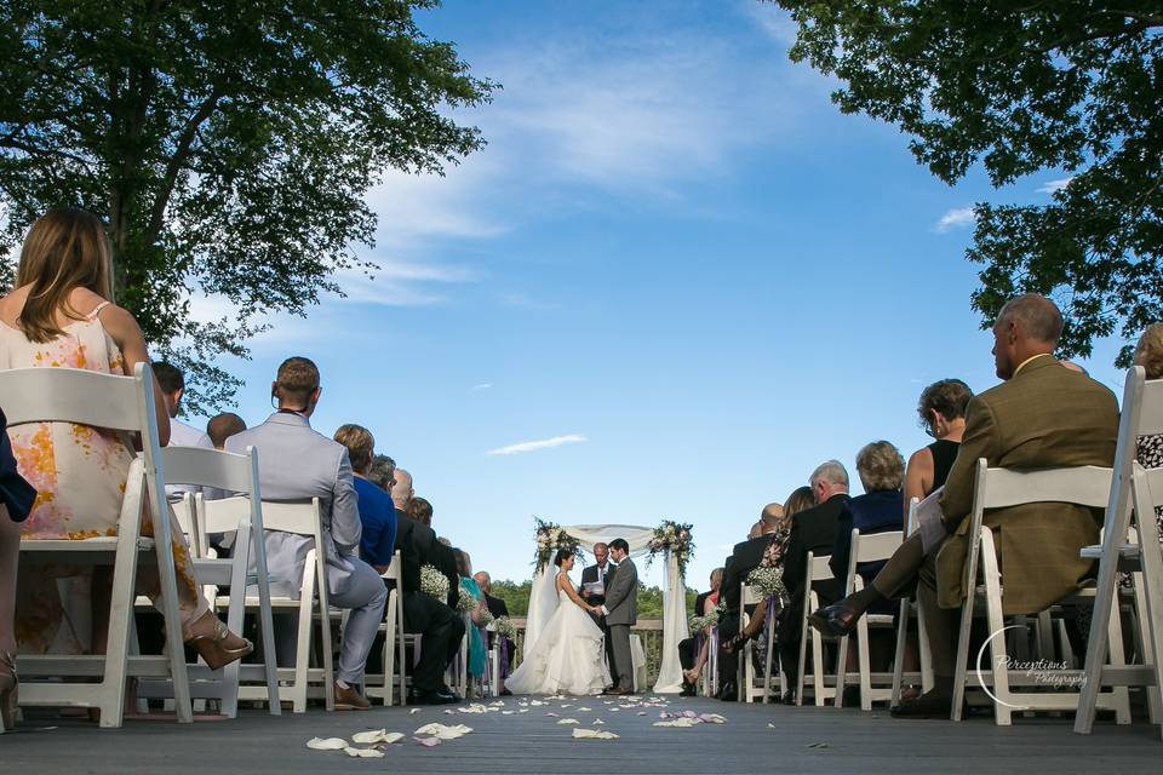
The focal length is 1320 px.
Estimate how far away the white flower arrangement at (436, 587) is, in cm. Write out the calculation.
Opposite edges: (420, 573), (453, 591)
True span ≈ 30.6 cm
Span in pixels = √((453 - 420)² + (591 - 573)²) = 38 px
Distance = focal length × true span / span in pixels = 1320 × 30.6 / 38 = 1062.9 cm
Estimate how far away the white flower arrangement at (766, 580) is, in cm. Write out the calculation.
Opposite edges: (746, 584), (783, 584)
True span ≈ 29.8 cm
Span in pixels = 783 - 746 = 37 px
Distance = focal length × true span / span in pixels = 1320 × 29.8 / 37 = 1063.1 cm
